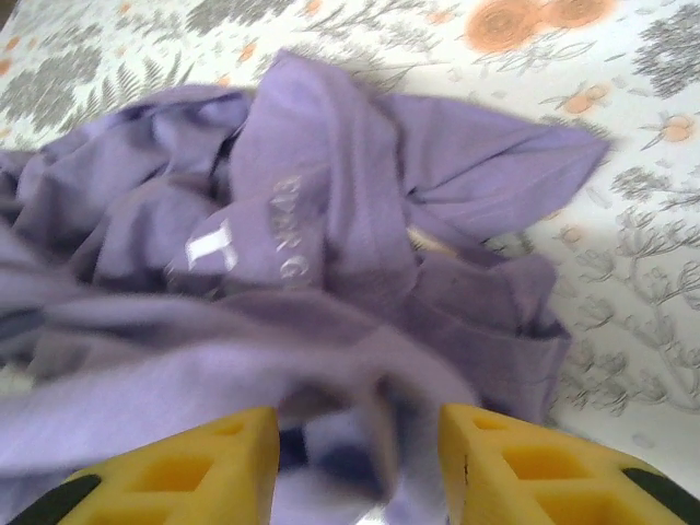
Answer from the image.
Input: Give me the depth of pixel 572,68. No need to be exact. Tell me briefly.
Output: Estimated at 24 centimeters.
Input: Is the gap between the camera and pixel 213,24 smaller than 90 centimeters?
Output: Yes
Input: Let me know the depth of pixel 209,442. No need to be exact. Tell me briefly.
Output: 7 centimeters from the camera.
